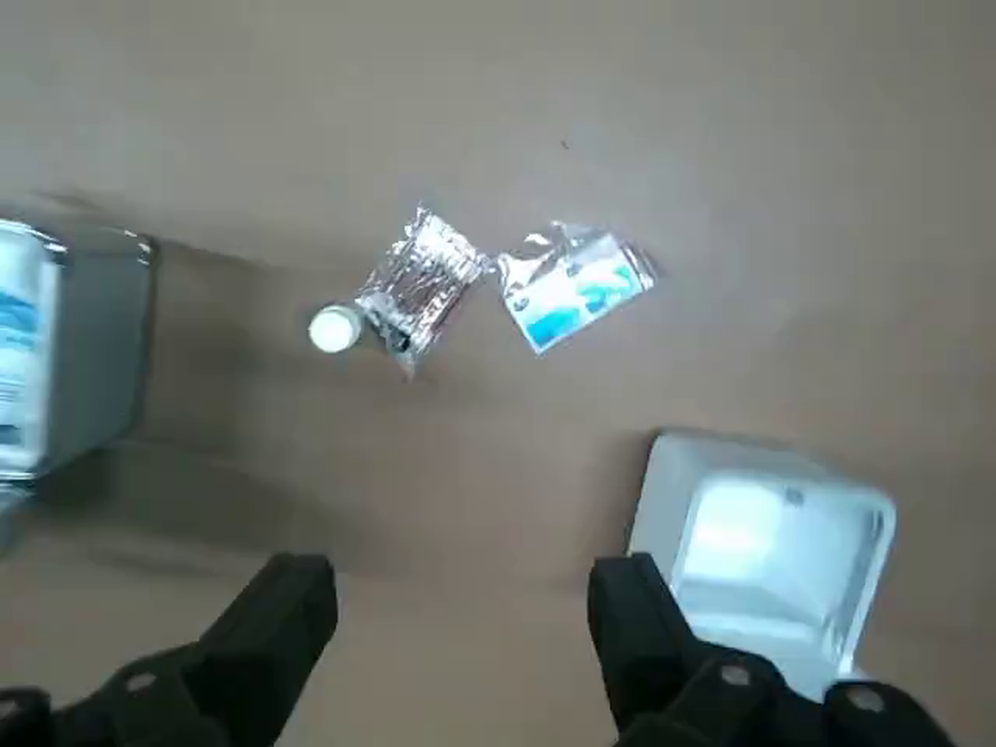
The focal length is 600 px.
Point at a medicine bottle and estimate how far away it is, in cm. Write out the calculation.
Position in the image: (335, 329)
Edges: (316, 347), (356, 308)
Span in pixels = √((356 - 316)² + (347 - 308)²) = 56 px
True span ≈ 4.1 cm
Depth = focal length × true span / span in pixels = 600 × 4.1 / 56 = 43.9 cm
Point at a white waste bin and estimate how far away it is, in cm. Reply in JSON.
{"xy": [763, 545], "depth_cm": 53.8}
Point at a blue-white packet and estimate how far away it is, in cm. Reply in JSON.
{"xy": [568, 288], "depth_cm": 49.0}
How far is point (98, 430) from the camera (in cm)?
43.2
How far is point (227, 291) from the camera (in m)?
0.478
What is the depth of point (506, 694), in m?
0.568
